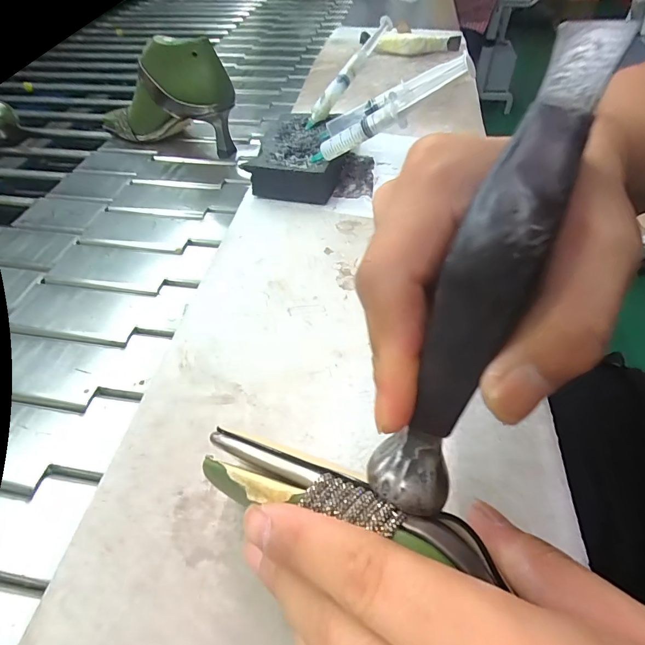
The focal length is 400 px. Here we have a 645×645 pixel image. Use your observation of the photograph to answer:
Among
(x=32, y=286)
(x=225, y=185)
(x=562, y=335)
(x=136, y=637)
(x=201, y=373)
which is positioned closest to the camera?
(x=562, y=335)

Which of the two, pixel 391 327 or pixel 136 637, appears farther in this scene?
pixel 136 637

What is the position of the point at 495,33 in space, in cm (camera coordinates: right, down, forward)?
(92.2, -154.0, 213.2)

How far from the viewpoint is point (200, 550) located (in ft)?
0.644

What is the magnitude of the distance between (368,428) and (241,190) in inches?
14.85

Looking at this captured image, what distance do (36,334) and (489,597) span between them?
0.407 m

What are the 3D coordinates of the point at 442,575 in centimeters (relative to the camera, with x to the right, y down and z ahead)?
(3.0, 6.3, 10.0)

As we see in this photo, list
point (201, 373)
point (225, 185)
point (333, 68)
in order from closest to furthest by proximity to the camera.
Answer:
point (201, 373)
point (225, 185)
point (333, 68)

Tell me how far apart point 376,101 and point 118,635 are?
1.393 feet

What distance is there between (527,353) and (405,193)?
60mm

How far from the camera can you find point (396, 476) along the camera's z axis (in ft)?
0.425

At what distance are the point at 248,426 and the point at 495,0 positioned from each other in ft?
8.260

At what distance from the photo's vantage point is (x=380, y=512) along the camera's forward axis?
5.09 inches

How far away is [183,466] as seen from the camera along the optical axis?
222 millimetres

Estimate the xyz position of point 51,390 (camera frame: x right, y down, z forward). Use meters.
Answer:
(-0.217, 0.055, 0.321)

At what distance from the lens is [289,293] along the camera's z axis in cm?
30.9

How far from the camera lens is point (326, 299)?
0.304 m

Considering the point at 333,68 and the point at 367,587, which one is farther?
the point at 333,68

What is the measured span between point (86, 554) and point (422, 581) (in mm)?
177

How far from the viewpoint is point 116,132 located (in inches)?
24.31

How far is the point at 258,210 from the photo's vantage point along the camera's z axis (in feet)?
1.264

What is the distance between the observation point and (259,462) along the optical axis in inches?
6.08

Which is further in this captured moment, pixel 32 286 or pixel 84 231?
pixel 84 231
